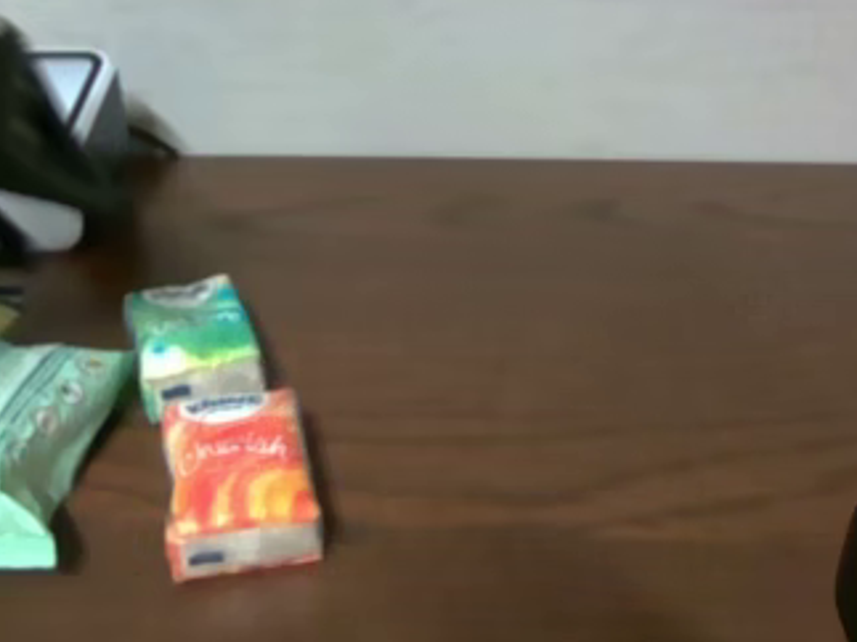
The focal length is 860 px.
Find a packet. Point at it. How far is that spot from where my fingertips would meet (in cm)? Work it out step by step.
Where the fingertips would meet: at (377, 601), depth ≈ 9.5 cm
Packet: at (242, 526), depth ≈ 28.7 cm
Ahead = object depth − fingertip depth = 28.7 − 9.5 = 19.2 cm
Right of the fingertips ≈ -4.5 cm
Down from the fingertips ≈ 4.6 cm
Total distance = √(ahead² + right² + down²) = √(19.2² + (-4.5)² + 4.6²) = 20.2 cm
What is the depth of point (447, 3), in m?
0.56
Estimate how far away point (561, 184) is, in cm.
57.1
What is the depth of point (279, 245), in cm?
50.6
